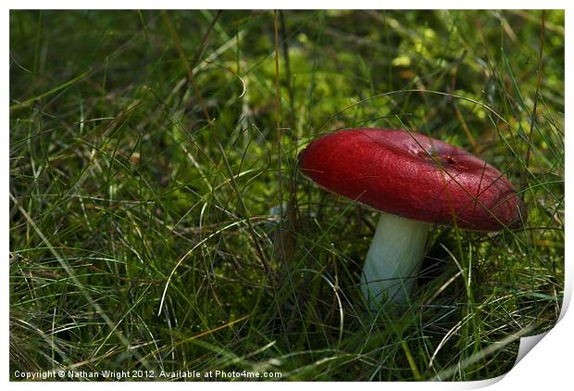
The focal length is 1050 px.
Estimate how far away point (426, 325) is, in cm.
35.7
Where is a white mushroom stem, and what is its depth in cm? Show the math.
Location: (393, 260)
Opposite edges: (376, 309), (408, 219)
Size in the image = sqrt((408 - 376)^2 + (309 - 219)^2) = 96 px
Actual size ≈ 3.5 cm
Depth = focal length * actual size / size in the image = 1050 * 3.5 / 96 = 38.3 cm
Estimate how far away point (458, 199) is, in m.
0.35
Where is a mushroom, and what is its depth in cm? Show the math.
Location: (408, 197)
Opposite edges: (301, 166), (517, 223)
Size in the image = sqrt((517 - 301)^2 + (223 - 166)^2) = 223 px
Actual size ≈ 7.6 cm
Depth = focal length * actual size / size in the image = 1050 * 7.6 / 223 = 35.8 cm
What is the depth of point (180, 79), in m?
0.50
